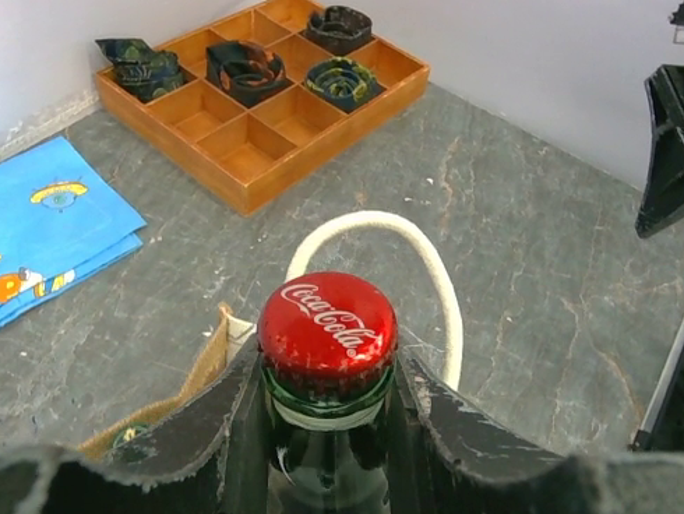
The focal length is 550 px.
Looking through the camera, point (215, 467) is about seven centimetres away.
The actual distance between point (16, 92) and the red cap seen at (328, 334) is close to sixty-four centimetres.
Point (76, 348) lies at a distance from point (81, 35) of about thirty-eight centimetres.
